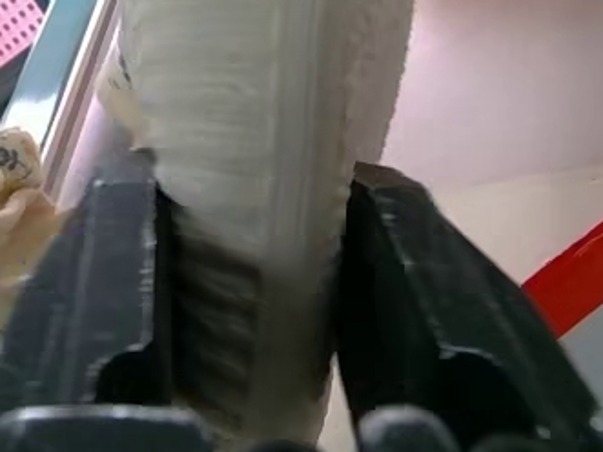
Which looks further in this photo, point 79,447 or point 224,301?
point 224,301

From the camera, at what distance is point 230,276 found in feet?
0.248

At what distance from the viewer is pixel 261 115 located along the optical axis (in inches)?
2.80

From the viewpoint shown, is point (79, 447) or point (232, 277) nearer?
point (79, 447)

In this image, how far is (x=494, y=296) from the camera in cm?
7.0

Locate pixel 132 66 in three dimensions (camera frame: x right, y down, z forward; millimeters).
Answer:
(-19, -18, 78)

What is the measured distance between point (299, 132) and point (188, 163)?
12mm

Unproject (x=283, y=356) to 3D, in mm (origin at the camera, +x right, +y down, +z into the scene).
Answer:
(-2, 14, 80)

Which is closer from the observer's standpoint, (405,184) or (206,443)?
(206,443)

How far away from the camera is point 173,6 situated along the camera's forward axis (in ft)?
0.240

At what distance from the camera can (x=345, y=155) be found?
0.075m

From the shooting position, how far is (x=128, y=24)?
0.079 meters

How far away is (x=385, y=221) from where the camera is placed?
7.6cm

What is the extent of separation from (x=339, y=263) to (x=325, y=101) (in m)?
0.018

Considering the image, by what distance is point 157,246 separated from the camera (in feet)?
0.228

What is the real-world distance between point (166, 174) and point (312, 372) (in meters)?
0.028

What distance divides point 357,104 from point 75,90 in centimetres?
48.6

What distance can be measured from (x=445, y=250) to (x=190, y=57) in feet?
0.105

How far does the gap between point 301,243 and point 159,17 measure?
28mm

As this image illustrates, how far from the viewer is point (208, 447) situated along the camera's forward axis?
58mm

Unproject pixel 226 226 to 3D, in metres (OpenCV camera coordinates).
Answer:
(-0.008, 0.000, 0.074)
